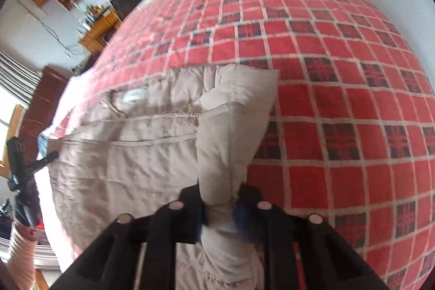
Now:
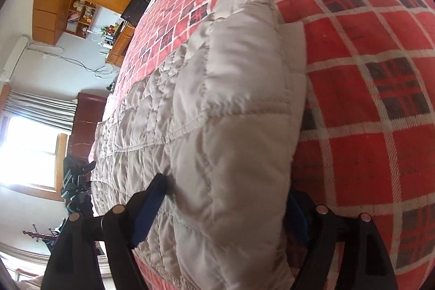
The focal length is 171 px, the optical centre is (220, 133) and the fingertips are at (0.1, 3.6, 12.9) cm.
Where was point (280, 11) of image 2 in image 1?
[274, 68]
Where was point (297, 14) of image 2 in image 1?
[286, 74]
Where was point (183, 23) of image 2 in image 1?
[182, 40]
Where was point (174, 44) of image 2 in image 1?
[170, 59]
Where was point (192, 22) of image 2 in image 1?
[193, 44]
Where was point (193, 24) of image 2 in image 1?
[193, 47]
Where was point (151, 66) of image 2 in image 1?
[140, 70]
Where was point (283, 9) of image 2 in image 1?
[276, 66]
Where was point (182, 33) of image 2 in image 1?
[180, 51]
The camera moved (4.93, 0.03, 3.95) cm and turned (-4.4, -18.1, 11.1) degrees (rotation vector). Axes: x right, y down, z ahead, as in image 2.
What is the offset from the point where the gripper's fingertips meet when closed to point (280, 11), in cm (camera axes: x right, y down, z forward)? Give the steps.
Match in image 1: (274, 68)
Lens distortion: too large to triangulate
Depth by eye ≈ 12.4 cm
Right of the camera ≈ 5.7 cm
Down from the camera ≈ -11.5 cm
From the fingertips = (right, down, depth) - fingertips = (5.7, -11.5, 12.4) - (0.1, 3.6, 12.9) = (5.6, -15.1, -0.5) cm
If I closed now, would that point be between the fingertips? no
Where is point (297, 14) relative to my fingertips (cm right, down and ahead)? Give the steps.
Match in image 1: (286, 74)
Lens distortion: too large to triangulate
Depth by eye ≈ 11.1 cm
Right of the camera ≈ 6.8 cm
Down from the camera ≈ -10.5 cm
From the fingertips = (right, down, depth) - fingertips = (6.8, -10.5, 11.1) - (0.1, 3.6, 12.9) = (6.7, -14.1, -1.8) cm
If I closed now, would that point be between the fingertips? no
